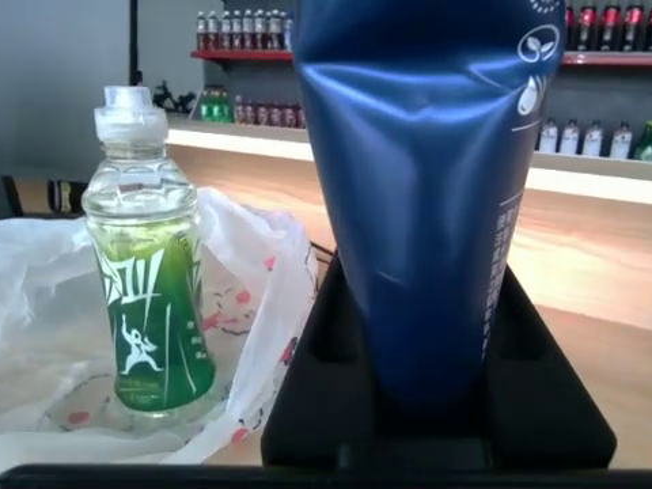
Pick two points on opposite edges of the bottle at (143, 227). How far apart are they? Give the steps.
Actual size ≈ 23.1 cm
Opposite edges: (119, 88), (178, 423)
Size in pixels = √((178 − 119)² + (423 − 88)²) = 340 px
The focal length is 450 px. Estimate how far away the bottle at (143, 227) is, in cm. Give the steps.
Depth = focal length × actual size ÷ size in pixels = 450 × 23.1 ÷ 340 = 30.6 cm
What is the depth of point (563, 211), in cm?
50.0
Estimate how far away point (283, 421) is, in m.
0.068
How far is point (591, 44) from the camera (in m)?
1.589
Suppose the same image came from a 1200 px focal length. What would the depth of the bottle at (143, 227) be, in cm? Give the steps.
Depth = focal length × actual size ÷ size in pixels = 1200 × 23.1 ÷ 340 = 81.5 cm
